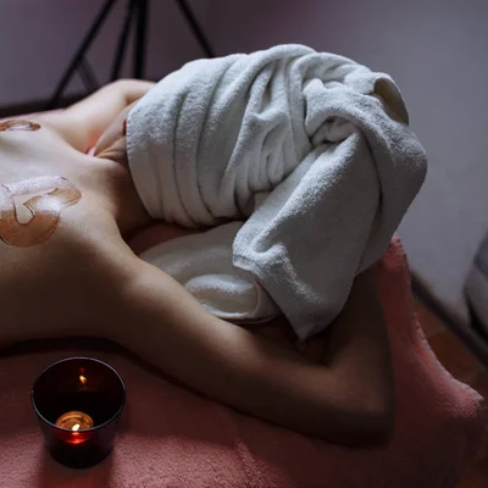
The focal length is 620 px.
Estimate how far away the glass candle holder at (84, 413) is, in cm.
74.5
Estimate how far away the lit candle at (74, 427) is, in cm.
74.5
